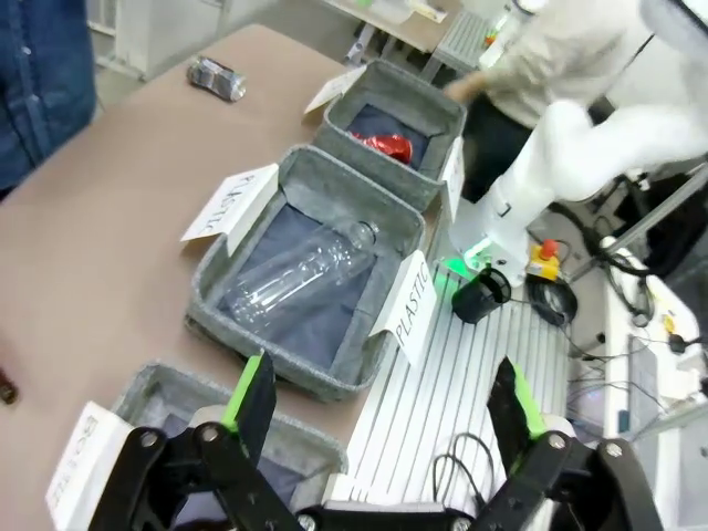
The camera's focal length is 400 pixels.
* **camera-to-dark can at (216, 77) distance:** 25.2 inches
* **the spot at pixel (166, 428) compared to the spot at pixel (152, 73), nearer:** the spot at pixel (166, 428)
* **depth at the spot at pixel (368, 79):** 30.4 inches
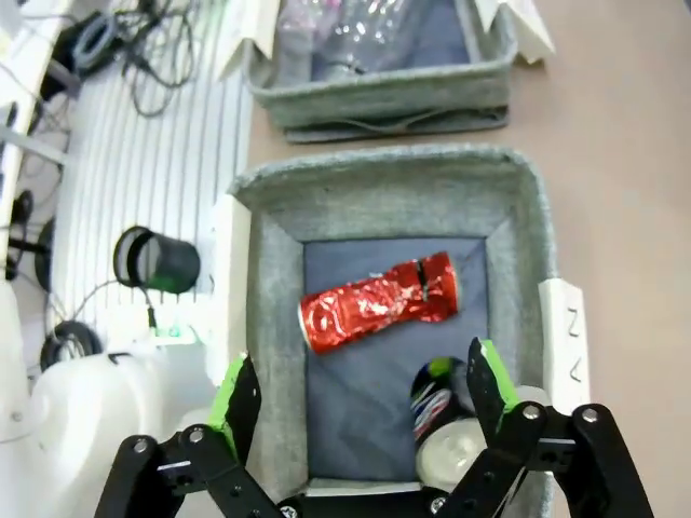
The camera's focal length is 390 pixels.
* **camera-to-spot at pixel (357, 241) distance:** 13.5 inches
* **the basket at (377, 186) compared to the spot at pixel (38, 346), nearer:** the basket at (377, 186)
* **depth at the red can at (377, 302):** 11.6 inches
